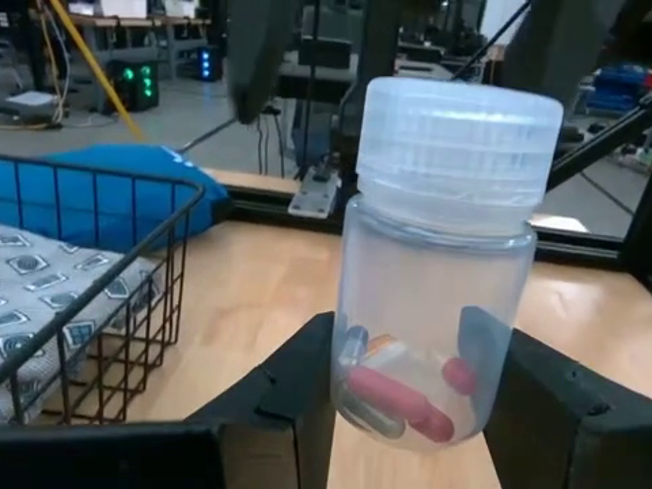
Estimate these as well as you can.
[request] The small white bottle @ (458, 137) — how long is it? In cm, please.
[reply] approximately 6.2 cm
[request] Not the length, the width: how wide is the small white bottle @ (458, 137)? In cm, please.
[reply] approximately 3.1 cm
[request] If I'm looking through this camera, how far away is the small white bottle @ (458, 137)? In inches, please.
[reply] approximately 2.4 in
